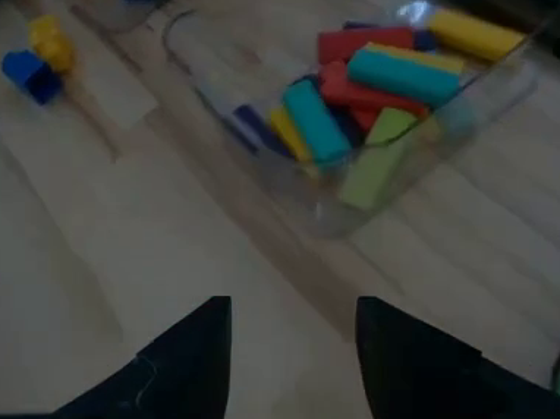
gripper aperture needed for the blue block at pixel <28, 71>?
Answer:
3.4 cm
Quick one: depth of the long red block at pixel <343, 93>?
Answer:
35.4 cm
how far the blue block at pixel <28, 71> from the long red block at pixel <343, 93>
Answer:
29.9 cm
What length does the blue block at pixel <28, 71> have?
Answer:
5.7 cm
